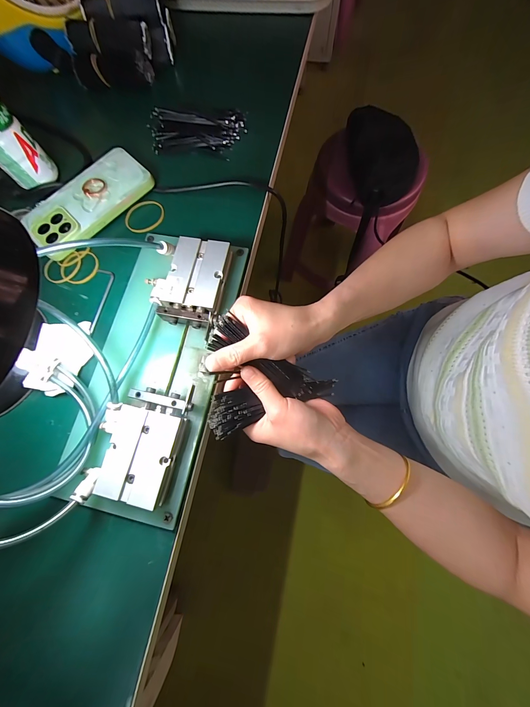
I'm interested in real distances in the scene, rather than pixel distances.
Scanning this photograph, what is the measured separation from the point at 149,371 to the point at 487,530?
34.6cm

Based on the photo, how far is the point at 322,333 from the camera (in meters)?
0.251

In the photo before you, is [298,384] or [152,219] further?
[152,219]

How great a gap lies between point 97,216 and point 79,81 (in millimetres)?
248

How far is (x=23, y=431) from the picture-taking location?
10.38 inches

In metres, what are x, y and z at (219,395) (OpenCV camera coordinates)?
(-0.043, 0.040, 0.252)

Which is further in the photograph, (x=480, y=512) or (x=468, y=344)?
(x=468, y=344)

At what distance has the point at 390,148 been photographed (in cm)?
65.2

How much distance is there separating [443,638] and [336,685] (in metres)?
0.475

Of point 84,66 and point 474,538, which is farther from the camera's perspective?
point 84,66

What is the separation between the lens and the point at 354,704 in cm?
100.0

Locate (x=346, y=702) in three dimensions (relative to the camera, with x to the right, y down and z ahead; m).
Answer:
(0.307, 1.316, 1.010)

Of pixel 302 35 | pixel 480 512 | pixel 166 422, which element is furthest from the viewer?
pixel 302 35

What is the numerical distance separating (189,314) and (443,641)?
5.470ft

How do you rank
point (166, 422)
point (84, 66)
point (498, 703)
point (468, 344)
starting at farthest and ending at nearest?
point (498, 703) → point (84, 66) → point (468, 344) → point (166, 422)

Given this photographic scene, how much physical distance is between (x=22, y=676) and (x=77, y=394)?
0.799 ft

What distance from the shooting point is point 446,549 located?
236mm

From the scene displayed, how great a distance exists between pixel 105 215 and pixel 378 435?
52.8cm

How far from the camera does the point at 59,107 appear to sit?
0.402 metres

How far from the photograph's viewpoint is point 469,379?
26.2 centimetres

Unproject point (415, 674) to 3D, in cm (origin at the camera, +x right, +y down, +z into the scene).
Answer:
(57.3, 122.1, 101.7)

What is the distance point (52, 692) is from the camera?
0.761 ft

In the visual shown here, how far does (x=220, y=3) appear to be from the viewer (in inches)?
16.05
